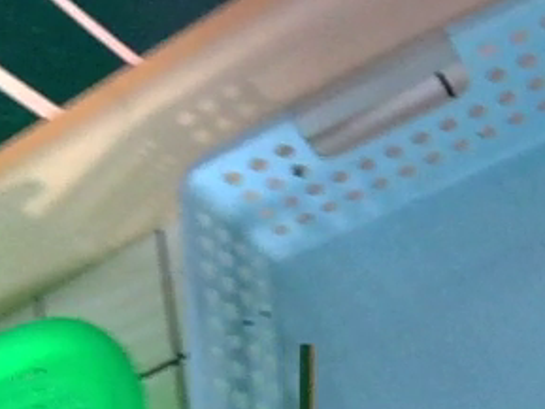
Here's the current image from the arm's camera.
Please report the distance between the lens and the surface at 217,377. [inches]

It's roughly 12.2 inches from the lens.

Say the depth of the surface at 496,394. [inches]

Looks like 12.2 inches.

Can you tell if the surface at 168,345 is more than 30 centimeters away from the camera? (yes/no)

Yes.

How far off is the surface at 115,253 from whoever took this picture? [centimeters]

Roughly 48.8 centimeters from the viewpoint.

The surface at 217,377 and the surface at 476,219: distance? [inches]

They're about 5.8 inches apart.

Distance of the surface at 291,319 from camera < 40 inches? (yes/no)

Yes.

